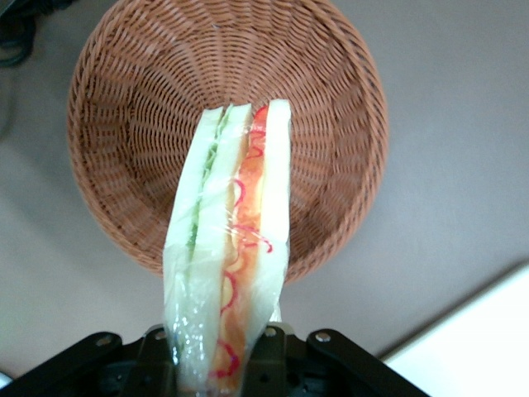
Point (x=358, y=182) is 1.9 inches above the work surface.
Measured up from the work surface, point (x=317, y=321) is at 0.0 inches.
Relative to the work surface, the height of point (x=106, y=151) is 1.4 inches.
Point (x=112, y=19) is 2.4 inches above the work surface.
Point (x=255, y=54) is 0.7 inches above the work surface.
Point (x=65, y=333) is 0.0 inches above the work surface.
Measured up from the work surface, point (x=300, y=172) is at 0.7 inches.
